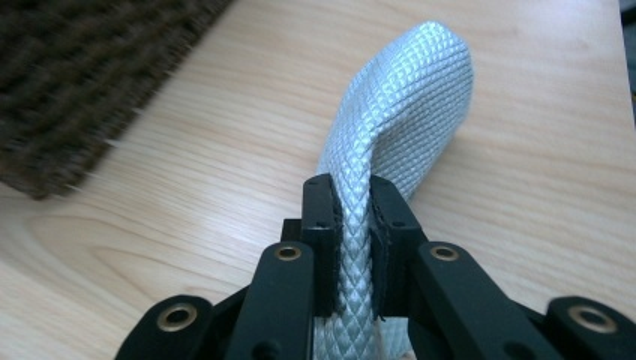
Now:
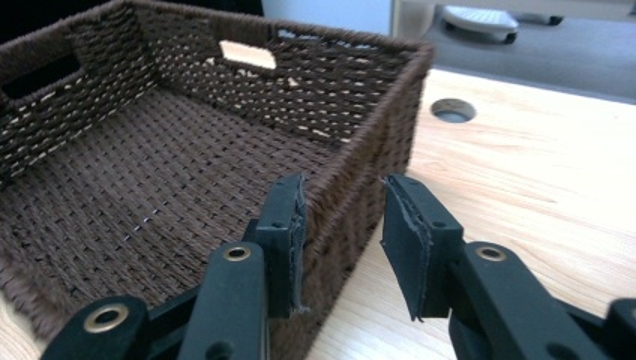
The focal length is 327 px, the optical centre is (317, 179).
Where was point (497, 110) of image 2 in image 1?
out of view
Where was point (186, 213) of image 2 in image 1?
out of view
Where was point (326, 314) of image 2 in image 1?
[163, 70]
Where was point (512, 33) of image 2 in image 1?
out of view
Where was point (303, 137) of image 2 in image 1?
out of view
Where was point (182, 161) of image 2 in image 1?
out of view
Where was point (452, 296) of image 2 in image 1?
on the gripper
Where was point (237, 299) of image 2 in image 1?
on the gripper
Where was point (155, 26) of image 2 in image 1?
out of view
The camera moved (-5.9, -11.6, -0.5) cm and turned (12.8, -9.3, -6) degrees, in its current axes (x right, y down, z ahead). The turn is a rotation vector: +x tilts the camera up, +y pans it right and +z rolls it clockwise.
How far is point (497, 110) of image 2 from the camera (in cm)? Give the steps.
Same point in image 1: out of view, so can't triangulate
Estimated depth ≈ 37.0 cm
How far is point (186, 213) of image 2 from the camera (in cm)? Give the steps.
Same point in image 1: out of view, so can't triangulate
Estimated depth ≈ 29.4 cm
